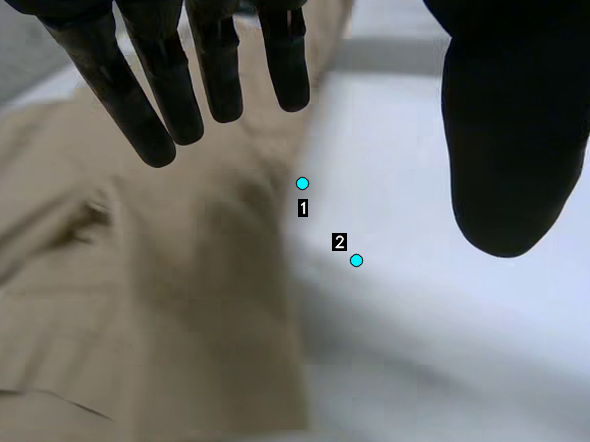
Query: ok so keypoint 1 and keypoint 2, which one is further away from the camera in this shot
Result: keypoint 1
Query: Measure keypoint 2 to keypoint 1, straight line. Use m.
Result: 0.084
